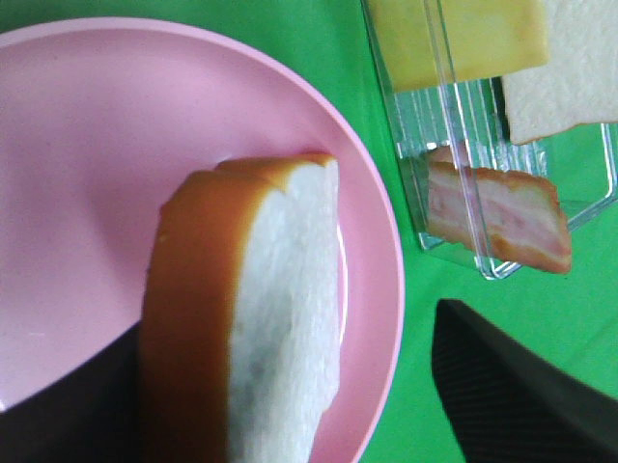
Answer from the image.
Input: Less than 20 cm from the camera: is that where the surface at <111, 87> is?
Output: Yes.
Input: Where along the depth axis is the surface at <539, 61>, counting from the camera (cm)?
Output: 18.2 cm.
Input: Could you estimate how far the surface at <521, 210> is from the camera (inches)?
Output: 7.8 in.
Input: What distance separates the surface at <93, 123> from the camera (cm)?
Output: 16.5 cm.
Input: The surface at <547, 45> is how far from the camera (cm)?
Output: 18.1 cm.
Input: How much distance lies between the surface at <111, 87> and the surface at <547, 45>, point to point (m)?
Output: 0.159 m.
